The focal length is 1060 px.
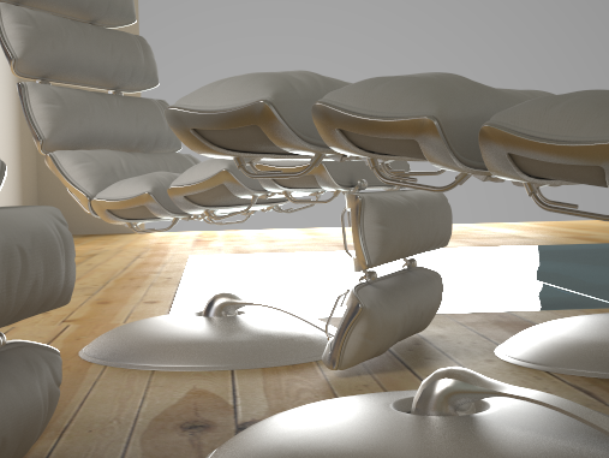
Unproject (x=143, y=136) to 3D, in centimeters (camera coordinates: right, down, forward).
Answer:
(-34, -20, 223)

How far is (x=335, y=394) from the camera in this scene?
1613 mm

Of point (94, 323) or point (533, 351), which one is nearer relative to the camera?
point (533, 351)

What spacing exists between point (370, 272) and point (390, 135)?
94 cm

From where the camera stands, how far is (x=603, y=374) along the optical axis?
171 centimetres

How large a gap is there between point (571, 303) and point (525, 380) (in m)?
1.06

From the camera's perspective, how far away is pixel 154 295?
3154mm

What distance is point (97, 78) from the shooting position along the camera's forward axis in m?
2.21

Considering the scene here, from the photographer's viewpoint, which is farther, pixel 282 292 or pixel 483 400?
pixel 282 292

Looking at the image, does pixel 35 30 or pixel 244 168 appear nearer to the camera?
pixel 244 168

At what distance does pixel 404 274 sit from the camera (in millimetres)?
2065

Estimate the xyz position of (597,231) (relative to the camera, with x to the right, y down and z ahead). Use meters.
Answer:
(1.69, 0.01, 6.18)

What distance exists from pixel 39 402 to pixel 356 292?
71 centimetres

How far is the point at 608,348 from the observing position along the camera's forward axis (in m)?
1.76

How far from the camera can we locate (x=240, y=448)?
46.0 inches

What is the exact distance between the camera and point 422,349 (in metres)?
2.03

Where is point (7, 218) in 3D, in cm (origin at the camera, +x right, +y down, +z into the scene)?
(-31, -1, 109)

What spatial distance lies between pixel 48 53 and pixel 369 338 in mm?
820

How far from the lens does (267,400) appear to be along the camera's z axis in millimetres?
1579

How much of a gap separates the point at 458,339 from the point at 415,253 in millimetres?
274

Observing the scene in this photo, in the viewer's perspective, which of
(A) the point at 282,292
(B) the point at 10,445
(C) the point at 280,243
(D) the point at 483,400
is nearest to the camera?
(B) the point at 10,445

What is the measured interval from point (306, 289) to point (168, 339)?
4.32ft

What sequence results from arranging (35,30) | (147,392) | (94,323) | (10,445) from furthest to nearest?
(94,323) → (35,30) → (147,392) → (10,445)
